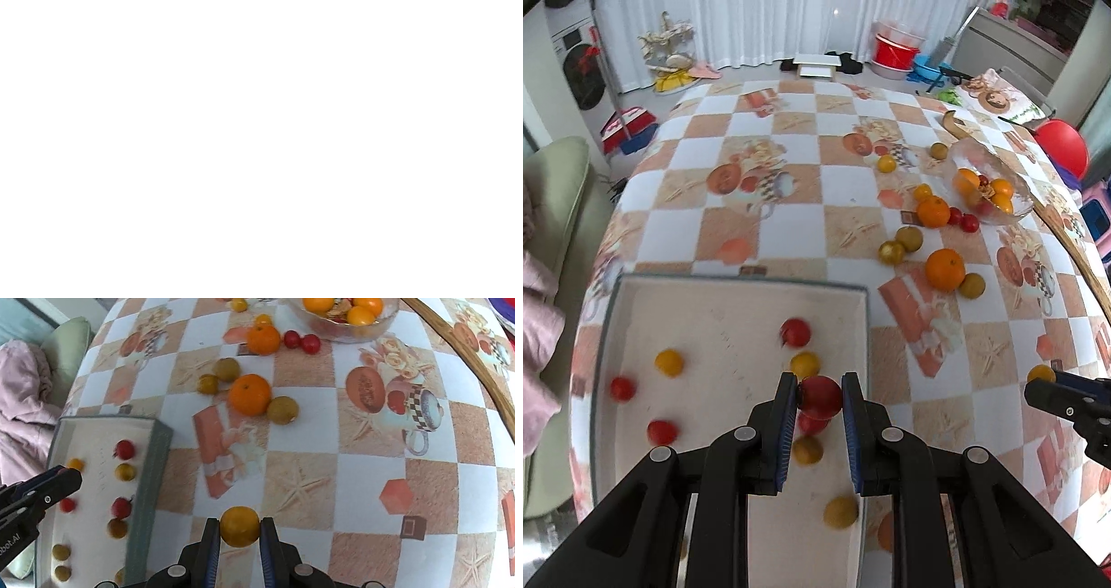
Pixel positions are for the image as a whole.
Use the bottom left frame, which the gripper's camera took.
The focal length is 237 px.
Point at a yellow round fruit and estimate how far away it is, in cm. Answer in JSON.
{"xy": [239, 526], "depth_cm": 11.2}
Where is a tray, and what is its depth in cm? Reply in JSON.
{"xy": [152, 450], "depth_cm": 21.8}
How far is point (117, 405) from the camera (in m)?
0.291
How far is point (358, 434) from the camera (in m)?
0.188
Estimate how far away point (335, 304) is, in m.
0.203
